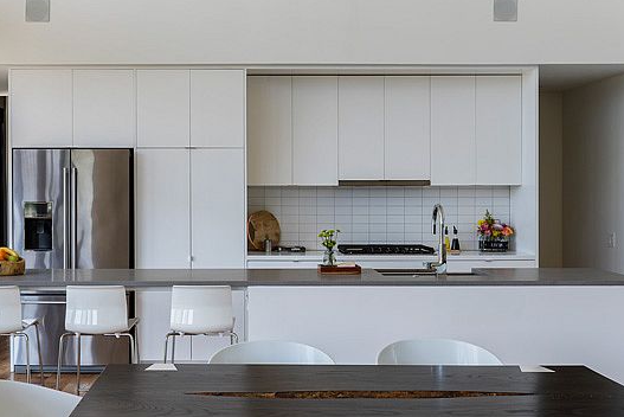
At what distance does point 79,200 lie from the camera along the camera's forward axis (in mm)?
5937

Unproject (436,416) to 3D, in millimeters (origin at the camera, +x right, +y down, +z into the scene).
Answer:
(334, 561, 2262)

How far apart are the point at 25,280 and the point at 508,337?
268 centimetres

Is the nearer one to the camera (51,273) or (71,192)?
(51,273)

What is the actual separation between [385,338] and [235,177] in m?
2.13

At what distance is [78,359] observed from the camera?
503 centimetres

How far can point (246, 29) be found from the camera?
5964 millimetres

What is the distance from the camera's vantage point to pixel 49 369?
5.82 m

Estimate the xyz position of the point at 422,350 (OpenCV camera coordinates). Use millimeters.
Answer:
(433, 558, 3292)

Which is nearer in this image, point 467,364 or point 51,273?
point 467,364

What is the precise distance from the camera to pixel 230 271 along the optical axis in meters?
4.99

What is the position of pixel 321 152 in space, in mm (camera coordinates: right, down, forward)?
(75, -465, 6679)

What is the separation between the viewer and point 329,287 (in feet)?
14.6

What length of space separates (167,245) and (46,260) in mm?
897

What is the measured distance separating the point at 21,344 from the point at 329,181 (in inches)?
106

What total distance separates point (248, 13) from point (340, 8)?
69cm

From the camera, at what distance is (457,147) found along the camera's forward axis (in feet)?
21.9

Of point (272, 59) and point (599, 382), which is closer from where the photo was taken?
point (599, 382)

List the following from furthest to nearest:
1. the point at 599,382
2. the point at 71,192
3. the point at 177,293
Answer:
the point at 71,192, the point at 177,293, the point at 599,382

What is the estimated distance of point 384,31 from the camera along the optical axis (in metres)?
6.03

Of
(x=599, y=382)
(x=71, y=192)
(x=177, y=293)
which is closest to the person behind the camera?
(x=599, y=382)

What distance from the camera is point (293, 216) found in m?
7.08

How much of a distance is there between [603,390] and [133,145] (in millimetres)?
4271
